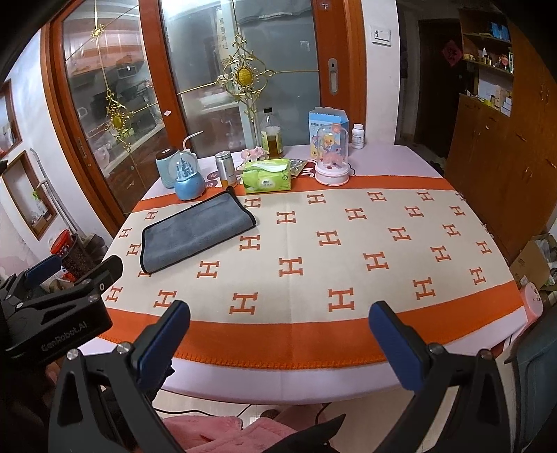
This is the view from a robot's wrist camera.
What's the depth to pixel 97,236? 1204 mm
So how far away from us is pixel 350,316 in this picture? 330 mm
Tell me the distance from the camera to pixel 132,197. 1109 mm
I'm trying to tell which is farther from the camera, pixel 395,290 or pixel 423,93. pixel 423,93
Camera-to-pixel 289,249 range? 451 mm
Say the depth of pixel 360,385. 249 mm
Based on this photo, what's the distance between pixel 132,197 and pixel 289,249? 1203 mm
